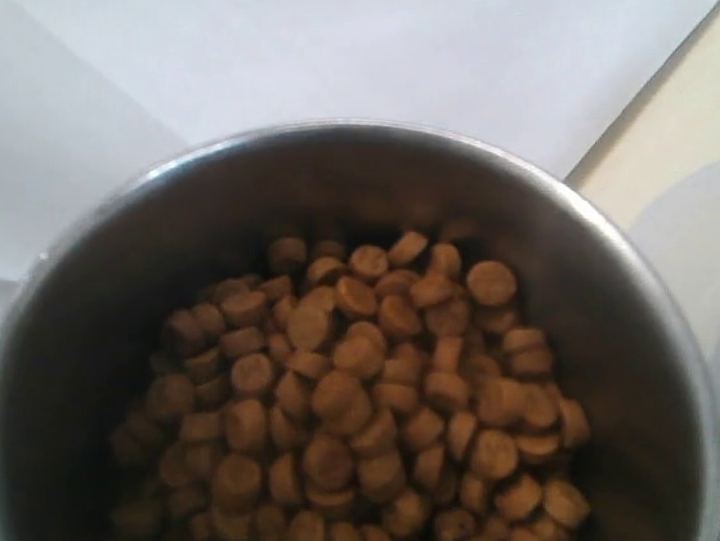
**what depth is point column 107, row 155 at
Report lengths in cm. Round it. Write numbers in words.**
Thirty-one centimetres.

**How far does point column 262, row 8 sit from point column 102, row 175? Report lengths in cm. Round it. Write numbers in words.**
Eleven centimetres.

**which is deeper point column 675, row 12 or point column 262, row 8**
Point column 675, row 12.

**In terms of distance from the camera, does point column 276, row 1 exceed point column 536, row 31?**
Nope.

